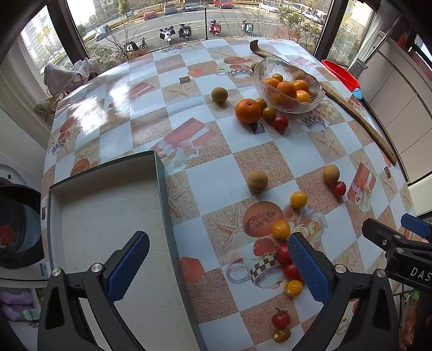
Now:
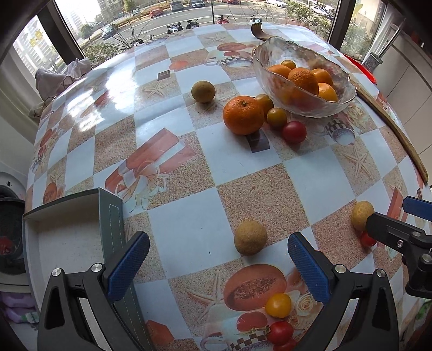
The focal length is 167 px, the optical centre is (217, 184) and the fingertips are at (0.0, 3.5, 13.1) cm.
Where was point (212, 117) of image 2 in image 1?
[226, 112]
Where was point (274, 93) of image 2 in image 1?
[267, 97]
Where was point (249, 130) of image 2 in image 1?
[252, 120]
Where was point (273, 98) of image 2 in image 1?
[267, 100]
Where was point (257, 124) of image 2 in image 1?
[257, 117]
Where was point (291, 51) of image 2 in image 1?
[280, 67]
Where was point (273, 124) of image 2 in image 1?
[266, 118]
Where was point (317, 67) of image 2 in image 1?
[299, 78]
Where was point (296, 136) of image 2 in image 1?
[282, 125]
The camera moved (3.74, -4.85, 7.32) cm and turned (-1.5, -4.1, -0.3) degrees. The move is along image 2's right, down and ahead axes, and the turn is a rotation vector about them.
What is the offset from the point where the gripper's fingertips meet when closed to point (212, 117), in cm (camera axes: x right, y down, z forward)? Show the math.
In image 1: (226, 112)
Lens distortion: small
With the camera's turn undone = (226, 112) rotated by (1.5, 4.1, 0.3) degrees = (239, 106)
Parallax in x = 239 - 212 = 27 px
Pixels from centre = 239 - 217 = 22 px
Depth = (focal length * move right - pixels from centre * move ahead) / parallax = (167 * 3.74 - 22 * 7.32) / 27 = (624.58 - 161.04) / 27 = 463.54 / 27 = 17.2 cm
Right of the camera ~ -0.6 cm
Down from the camera ~ -7.3 cm
Offset = (right, down, depth) - fingertips = (-0.6, -7.3, 17.2) - (0.0, 3.5, 13.1) = (-0.6, -10.8, 4.1) cm
Between the fingers? no
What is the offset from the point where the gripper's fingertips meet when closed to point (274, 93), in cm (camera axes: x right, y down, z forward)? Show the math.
In image 1: (267, 97)
Lens distortion: too large to triangulate
Depth by eye ~ 14.3 cm
Right of the camera ~ 5.7 cm
Down from the camera ~ -9.2 cm
Offset = (right, down, depth) - fingertips = (5.7, -9.2, 14.3) - (0.0, 3.5, 13.1) = (5.7, -12.7, 1.2) cm
Between the fingers? no
